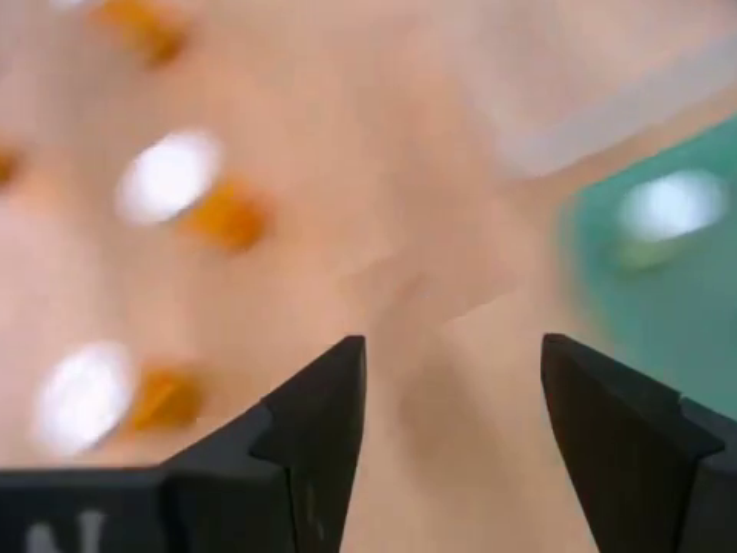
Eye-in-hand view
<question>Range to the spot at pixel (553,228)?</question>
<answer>Around 25.8 centimeters.</answer>
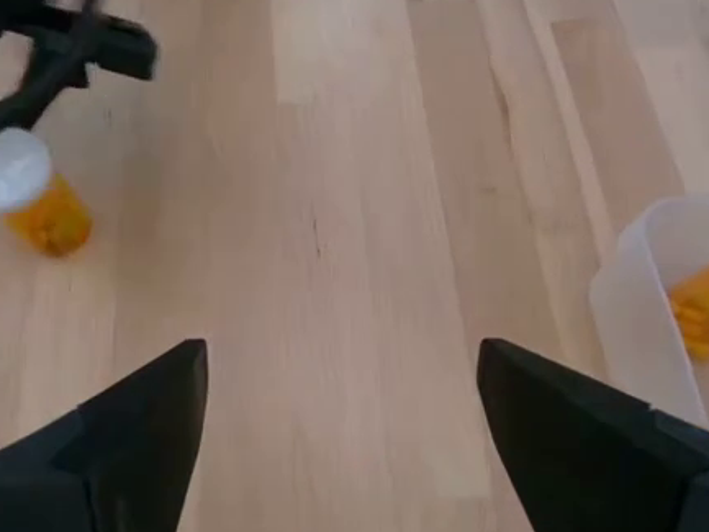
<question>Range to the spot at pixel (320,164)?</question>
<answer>Around 31.5 centimeters.</answer>
